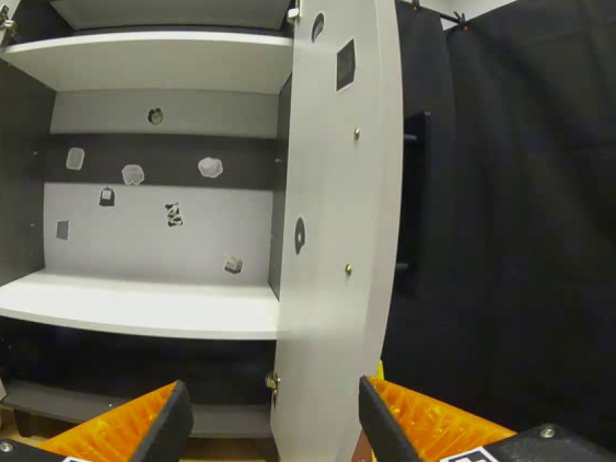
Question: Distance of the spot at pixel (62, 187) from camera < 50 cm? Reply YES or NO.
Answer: NO

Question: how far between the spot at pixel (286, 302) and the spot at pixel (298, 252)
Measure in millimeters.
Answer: 85 mm

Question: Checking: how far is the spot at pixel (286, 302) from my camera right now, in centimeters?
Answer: It's about 41.7 cm away.

